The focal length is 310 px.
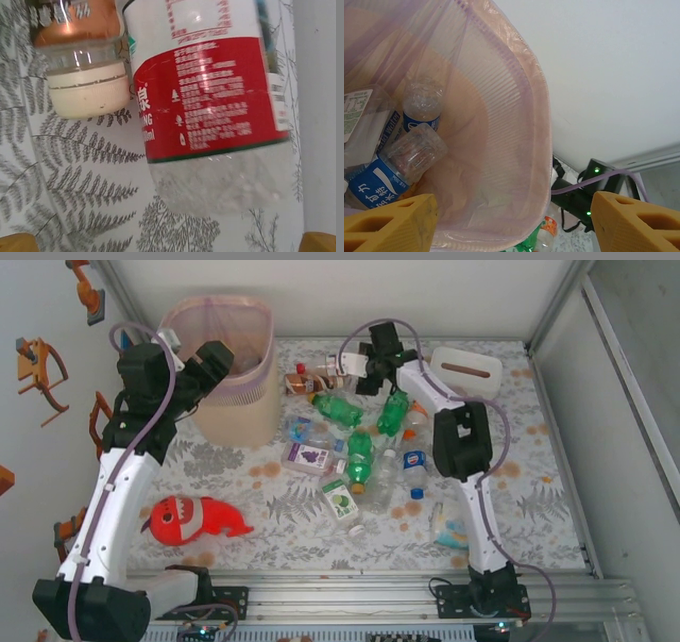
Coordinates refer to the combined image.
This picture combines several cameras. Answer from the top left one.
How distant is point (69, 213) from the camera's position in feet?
0.456

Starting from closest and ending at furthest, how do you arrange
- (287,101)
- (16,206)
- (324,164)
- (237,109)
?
1. (237,109)
2. (16,206)
3. (287,101)
4. (324,164)

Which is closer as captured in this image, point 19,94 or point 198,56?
point 198,56

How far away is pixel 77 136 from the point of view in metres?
0.142

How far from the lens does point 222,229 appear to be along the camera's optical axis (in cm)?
19.4

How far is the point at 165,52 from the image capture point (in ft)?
0.362

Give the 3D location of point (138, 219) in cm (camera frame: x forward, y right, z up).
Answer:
(15.9, -1.6, -4.9)

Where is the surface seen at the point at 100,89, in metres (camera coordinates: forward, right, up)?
(0.115, -0.025, 0.014)

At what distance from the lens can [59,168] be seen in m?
0.137

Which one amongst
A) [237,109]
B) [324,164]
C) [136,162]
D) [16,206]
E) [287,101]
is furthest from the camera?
[324,164]

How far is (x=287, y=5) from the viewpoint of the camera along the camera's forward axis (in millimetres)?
240

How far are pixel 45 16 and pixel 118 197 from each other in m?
0.089

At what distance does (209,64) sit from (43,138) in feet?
0.258

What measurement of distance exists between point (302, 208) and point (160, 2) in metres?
0.209

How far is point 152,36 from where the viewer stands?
0.371ft

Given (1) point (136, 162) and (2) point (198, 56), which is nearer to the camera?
(2) point (198, 56)

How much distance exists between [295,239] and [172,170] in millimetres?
177

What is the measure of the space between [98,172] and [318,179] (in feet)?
0.753

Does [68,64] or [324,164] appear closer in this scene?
[68,64]

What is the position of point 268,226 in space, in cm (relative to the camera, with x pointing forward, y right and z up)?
(22.1, 7.4, -7.4)

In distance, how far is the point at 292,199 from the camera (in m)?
0.239

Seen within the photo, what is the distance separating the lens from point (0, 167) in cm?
12.3
